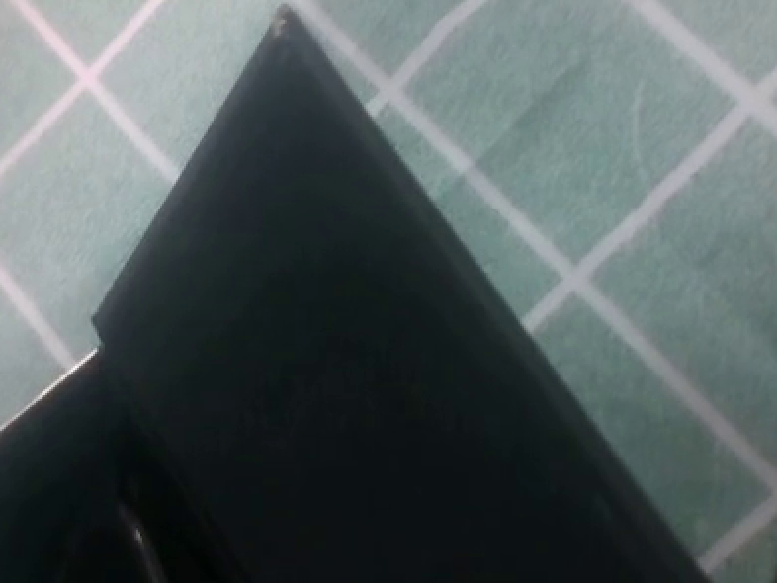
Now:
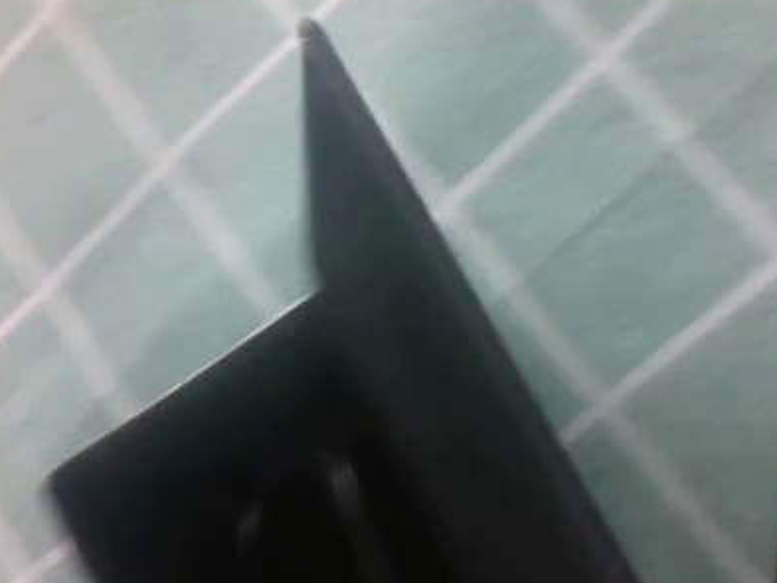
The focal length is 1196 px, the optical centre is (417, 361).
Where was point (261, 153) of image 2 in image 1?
[55, 203]
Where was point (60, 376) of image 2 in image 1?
out of view
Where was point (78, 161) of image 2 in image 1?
out of view
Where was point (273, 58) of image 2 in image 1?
[61, 105]
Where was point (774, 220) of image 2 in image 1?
[563, 242]
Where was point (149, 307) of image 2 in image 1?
out of view
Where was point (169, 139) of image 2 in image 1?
out of view
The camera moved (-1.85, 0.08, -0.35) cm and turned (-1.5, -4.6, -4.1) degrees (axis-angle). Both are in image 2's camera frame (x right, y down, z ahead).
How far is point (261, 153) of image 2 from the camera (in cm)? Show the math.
Match in image 1: (55, 203)
Lens distortion: small
With the camera's turn undone = (55, 203) rotated by (1.5, 4.6, 4.1) degrees = (169, 153)
Parallax in x = 169 - 261 = -92 px
Pixels from centre = 169 - 417 = -248 px
Depth = (focal length * move right - pixels from centre * move ahead) / parallax = (1196 * (-1.85) - (-248) * (-0.35)) / (-92) = (-2212.6 - 86.8) / (-92) = -2299.4 / (-92) = 25.0 cm
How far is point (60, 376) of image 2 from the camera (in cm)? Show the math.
Match in image 1: out of view, so can't triangulate
Depth by eye ~ 26.7 cm
